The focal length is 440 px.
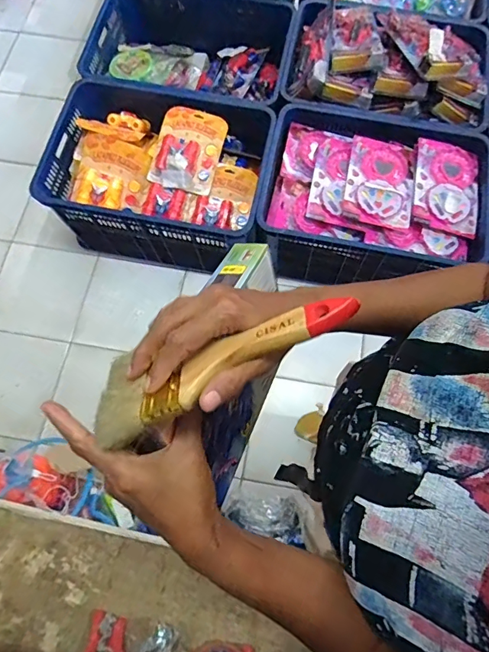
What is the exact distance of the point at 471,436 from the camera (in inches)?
9.97

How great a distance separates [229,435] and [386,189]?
0.973m

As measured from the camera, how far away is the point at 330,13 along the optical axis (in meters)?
1.287

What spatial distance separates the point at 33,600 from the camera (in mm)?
673

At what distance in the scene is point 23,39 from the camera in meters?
1.758

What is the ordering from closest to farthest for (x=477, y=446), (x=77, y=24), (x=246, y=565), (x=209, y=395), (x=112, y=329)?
(x=477, y=446)
(x=209, y=395)
(x=246, y=565)
(x=112, y=329)
(x=77, y=24)

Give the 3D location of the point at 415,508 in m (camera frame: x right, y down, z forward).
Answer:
(0.103, 0.107, 0.265)

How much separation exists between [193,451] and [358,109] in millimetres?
1208

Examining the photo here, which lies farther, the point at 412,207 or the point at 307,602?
the point at 412,207

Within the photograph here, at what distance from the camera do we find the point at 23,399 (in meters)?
1.357

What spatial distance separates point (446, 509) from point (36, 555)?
63.9 cm

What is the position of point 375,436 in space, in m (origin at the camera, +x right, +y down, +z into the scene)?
(0.091, 0.075, 0.303)

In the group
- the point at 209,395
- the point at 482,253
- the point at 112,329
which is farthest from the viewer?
the point at 112,329

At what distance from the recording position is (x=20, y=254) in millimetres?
1504

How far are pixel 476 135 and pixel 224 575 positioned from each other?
1.323 meters

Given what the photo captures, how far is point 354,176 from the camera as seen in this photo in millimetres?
1184

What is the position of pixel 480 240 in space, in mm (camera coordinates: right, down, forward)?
(649, -237, 1154)

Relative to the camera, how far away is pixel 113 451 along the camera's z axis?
311mm

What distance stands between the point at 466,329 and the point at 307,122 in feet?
3.872

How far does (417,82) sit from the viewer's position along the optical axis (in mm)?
1163

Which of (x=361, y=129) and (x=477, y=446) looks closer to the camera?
(x=477, y=446)

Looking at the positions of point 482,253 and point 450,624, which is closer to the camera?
point 450,624

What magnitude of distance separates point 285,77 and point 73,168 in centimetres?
69.3
